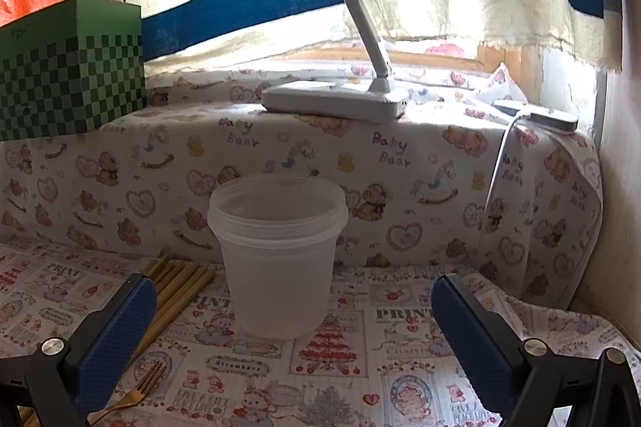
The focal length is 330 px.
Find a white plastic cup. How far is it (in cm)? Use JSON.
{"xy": [278, 226], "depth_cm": 19.1}
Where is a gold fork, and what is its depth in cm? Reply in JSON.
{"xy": [134, 397], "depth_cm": 16.4}
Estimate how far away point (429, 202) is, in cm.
29.1
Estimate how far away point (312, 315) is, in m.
0.230
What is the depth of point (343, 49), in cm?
35.9
